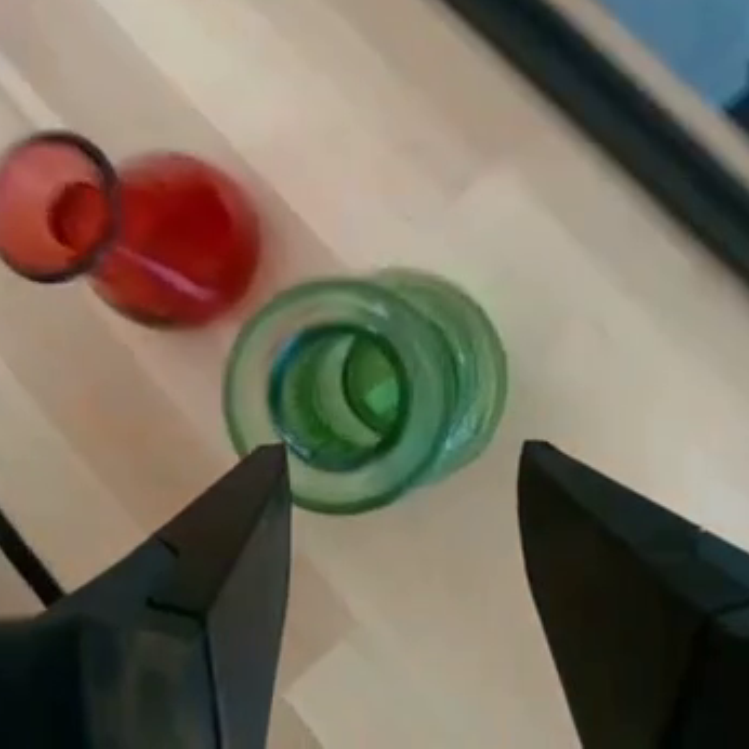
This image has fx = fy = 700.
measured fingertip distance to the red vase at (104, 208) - 13.8 cm
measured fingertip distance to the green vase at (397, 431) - 4.5 cm
